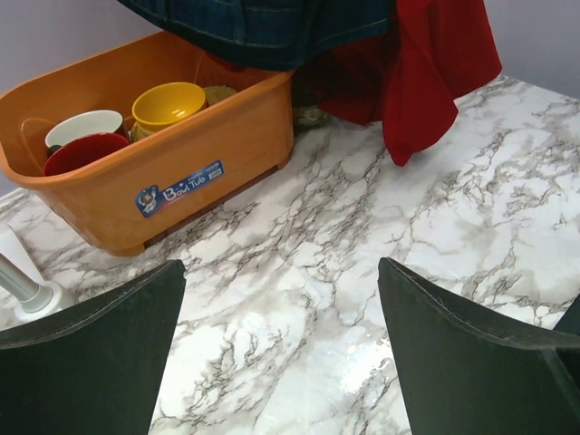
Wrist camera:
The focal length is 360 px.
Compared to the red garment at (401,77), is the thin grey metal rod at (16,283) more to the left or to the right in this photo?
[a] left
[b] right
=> a
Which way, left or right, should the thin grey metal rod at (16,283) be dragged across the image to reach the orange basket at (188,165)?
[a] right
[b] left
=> a
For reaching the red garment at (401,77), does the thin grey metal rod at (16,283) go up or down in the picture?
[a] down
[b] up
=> b
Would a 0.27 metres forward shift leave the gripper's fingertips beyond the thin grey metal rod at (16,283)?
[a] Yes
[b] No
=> a
